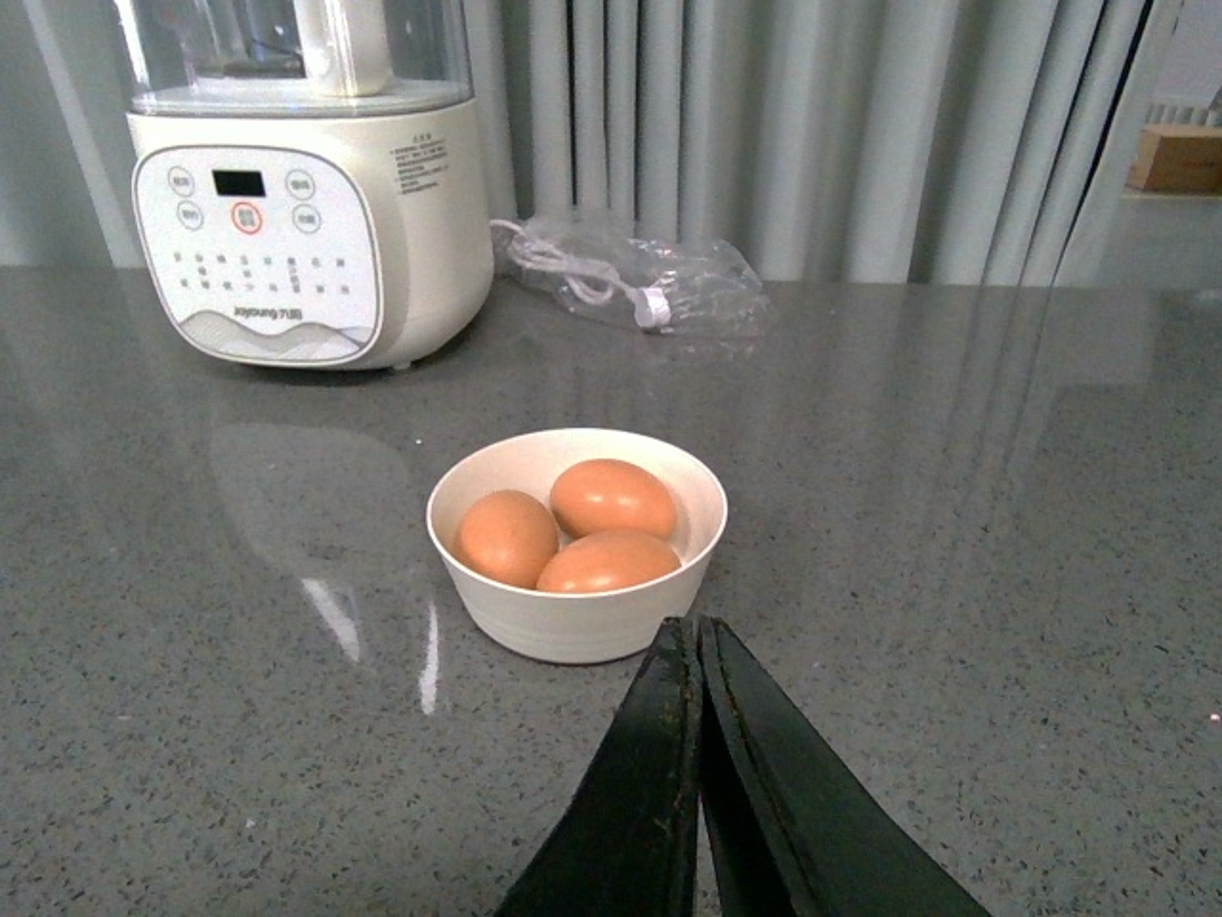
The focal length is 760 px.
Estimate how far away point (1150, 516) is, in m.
0.380
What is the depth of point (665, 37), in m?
0.617
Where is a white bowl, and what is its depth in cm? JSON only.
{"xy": [541, 625], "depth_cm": 27.0}
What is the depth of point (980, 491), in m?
0.401
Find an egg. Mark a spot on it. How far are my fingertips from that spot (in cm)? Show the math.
Where the fingertips would meet: pixel (672, 639), depth ≈ 10.0 cm
Egg: pixel (506, 539), depth ≈ 29.6 cm
Ahead = object depth - fingertip depth = 29.6 - 10.0 = 19.6 cm
Right of the fingertips ≈ -4.9 cm
Down from the fingertips ≈ 0.5 cm
Total distance = sqrt(ahead^2 + right^2 + down^2) = sqrt(19.6^2 + (-4.9)^2 + 0.5^2) = 20.2 cm
